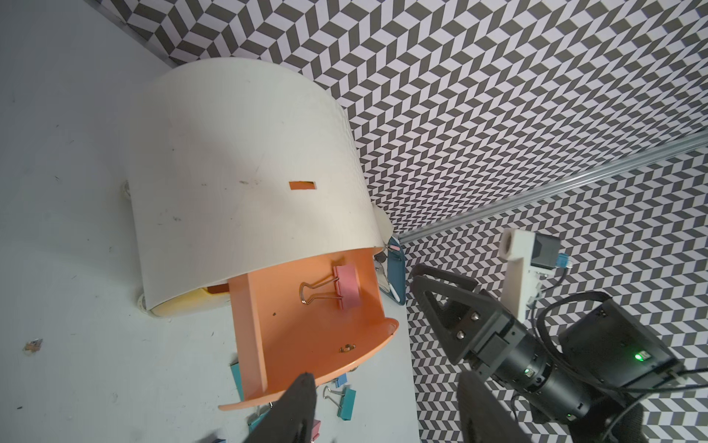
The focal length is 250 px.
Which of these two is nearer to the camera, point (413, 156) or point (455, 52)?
point (455, 52)

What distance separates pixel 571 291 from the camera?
71.3 centimetres

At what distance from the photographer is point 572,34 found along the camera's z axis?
0.417 metres

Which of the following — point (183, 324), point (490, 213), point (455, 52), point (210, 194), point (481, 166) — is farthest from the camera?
point (490, 213)

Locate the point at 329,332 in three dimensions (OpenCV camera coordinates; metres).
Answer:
(-0.046, 0.103, 0.278)

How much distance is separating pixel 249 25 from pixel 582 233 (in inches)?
36.61

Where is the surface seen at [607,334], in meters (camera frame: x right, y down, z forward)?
(0.204, 0.081, 0.214)

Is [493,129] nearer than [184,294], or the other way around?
[184,294]

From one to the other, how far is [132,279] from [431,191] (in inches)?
27.57

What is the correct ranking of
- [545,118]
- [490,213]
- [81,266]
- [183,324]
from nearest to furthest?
[81,266]
[183,324]
[545,118]
[490,213]

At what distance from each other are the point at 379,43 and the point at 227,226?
38.1cm

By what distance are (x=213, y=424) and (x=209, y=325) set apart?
4.46 inches

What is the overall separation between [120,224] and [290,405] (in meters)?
0.347

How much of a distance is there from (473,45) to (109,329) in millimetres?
615

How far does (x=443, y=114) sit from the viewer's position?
0.533m

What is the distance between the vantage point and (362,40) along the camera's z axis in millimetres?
397

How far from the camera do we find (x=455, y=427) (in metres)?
0.783

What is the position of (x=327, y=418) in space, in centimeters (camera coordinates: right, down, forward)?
(-8.3, 32.9, 47.2)

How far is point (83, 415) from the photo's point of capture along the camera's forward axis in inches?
9.10

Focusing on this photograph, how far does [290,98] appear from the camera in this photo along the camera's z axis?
22.2cm

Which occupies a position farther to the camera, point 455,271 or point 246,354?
point 455,271

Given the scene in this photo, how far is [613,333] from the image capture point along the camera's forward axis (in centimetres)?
21.2

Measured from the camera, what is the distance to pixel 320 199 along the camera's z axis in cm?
21.4
